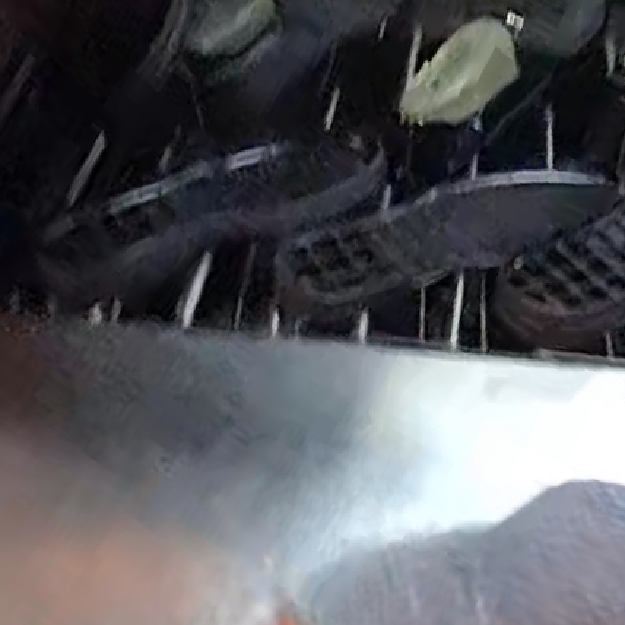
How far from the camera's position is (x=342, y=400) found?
0.556m

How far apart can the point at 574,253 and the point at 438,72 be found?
0.191 meters

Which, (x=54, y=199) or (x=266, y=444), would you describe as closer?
(x=266, y=444)

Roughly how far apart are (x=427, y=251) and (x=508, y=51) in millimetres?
205

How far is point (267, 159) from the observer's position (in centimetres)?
72.5

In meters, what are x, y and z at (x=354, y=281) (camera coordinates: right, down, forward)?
(0.031, -0.023, 0.644)

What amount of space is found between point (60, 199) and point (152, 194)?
68 millimetres

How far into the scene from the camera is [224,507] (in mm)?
514

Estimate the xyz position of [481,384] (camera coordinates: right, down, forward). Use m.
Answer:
(0.109, 0.047, 0.562)

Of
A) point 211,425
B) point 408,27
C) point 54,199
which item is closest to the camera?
point 211,425

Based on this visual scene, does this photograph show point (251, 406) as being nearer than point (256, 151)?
Yes

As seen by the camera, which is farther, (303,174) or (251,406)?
(303,174)

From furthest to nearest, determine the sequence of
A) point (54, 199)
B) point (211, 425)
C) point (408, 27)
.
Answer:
point (408, 27) > point (54, 199) > point (211, 425)

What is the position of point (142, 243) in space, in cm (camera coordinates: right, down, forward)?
(-13.1, -5.4, 68.8)

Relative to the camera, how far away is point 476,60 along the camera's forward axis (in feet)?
2.371

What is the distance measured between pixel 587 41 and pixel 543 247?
0.286m

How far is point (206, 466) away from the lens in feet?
1.707

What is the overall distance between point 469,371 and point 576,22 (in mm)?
431

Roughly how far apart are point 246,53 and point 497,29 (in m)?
0.213

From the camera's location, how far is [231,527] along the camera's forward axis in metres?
0.511

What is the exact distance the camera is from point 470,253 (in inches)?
25.75

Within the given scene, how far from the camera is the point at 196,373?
0.557 metres

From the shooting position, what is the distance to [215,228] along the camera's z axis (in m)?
0.700
